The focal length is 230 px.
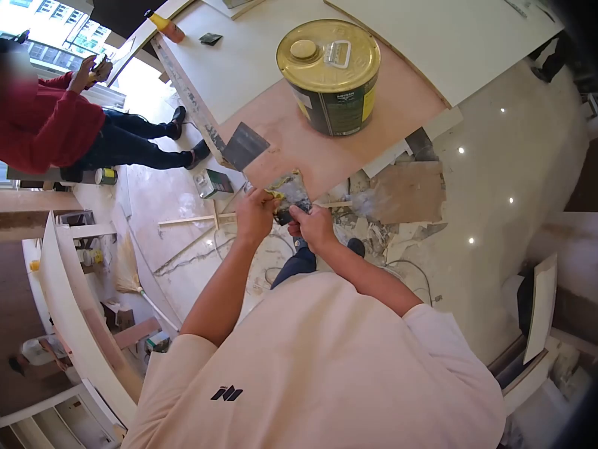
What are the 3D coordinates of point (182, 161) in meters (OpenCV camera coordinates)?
(-0.716, -0.401, 1.270)

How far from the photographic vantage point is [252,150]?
522 millimetres

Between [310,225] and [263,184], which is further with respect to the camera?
[263,184]

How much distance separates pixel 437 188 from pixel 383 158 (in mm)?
376

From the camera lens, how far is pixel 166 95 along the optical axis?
155.7 cm

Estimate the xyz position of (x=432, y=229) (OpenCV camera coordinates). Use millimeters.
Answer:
(788, 26, 1194)

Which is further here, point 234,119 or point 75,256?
point 75,256

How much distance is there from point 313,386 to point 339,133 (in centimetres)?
45.3

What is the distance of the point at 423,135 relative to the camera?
1.14 meters

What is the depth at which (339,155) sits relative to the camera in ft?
1.60

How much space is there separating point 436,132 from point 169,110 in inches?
77.74

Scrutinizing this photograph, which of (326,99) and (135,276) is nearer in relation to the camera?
(326,99)

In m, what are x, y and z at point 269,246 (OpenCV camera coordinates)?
(-0.173, 0.128, 1.335)

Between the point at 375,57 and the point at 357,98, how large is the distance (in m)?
0.08

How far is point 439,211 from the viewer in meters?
1.17

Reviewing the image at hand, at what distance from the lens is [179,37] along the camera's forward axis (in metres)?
0.55

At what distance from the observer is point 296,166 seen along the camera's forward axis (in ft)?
1.65

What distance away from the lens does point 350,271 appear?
0.40m

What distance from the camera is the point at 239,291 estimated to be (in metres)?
0.38

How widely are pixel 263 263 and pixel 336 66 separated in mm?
1191

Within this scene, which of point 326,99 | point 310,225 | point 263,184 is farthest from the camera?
point 263,184

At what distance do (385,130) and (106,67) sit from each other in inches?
37.75

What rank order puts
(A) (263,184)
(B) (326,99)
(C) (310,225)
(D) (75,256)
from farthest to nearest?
(D) (75,256), (A) (263,184), (C) (310,225), (B) (326,99)
